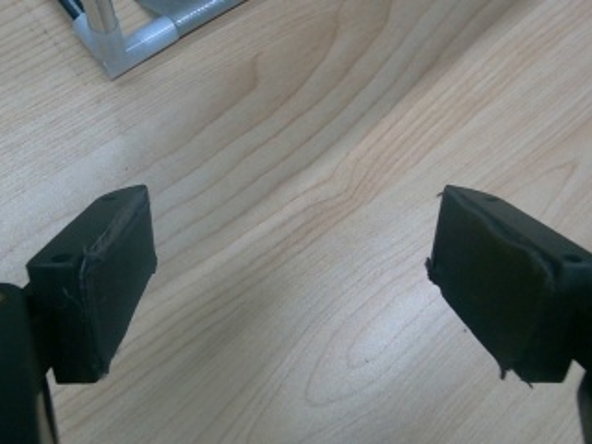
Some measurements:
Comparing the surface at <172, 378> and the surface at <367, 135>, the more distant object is the surface at <367, 135>.
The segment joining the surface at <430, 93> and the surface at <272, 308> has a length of 0.129 metres.
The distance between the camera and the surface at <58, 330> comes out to 0.071 metres.
